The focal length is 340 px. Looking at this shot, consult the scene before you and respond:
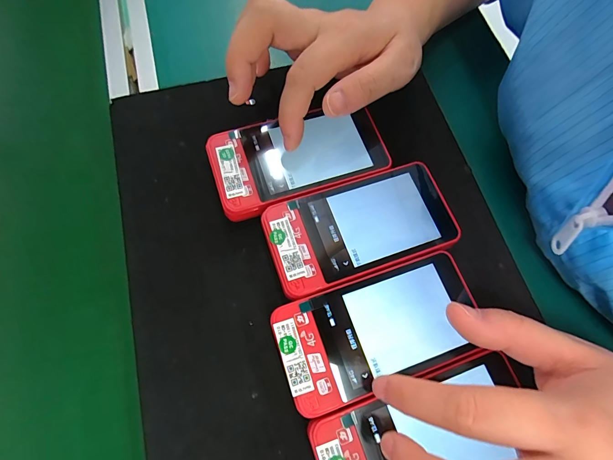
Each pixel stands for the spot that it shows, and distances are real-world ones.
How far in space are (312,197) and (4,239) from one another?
95.4 cm

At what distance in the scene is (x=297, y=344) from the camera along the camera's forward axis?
188mm

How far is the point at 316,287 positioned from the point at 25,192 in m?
0.936

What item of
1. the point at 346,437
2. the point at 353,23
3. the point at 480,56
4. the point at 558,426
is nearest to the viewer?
the point at 558,426

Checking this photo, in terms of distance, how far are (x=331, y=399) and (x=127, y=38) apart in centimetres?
34.1

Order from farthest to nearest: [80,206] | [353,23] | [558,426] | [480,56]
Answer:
[80,206], [480,56], [353,23], [558,426]

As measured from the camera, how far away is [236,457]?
0.187m

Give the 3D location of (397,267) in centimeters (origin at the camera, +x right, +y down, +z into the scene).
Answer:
(5.5, 2.3, 20.8)

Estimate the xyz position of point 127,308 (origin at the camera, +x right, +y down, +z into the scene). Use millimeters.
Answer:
(-546, 238, 1034)

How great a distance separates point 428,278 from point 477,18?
256 mm

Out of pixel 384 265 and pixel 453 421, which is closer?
pixel 453 421

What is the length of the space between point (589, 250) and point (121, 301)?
1.119 m

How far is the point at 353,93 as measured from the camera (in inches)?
7.85

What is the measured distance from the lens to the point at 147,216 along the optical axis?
0.233 m

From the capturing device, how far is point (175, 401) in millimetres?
194

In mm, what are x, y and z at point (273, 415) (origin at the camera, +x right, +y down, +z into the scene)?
(-19, 106, 194)

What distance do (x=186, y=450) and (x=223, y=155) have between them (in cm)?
17.6

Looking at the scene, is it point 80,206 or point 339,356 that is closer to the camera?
point 339,356

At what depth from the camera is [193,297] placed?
0.215 metres

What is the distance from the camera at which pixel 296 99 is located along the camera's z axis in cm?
19.9

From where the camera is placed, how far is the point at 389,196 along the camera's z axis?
227mm

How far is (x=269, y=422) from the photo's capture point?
7.60 inches

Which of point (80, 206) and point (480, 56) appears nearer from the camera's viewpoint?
point (480, 56)
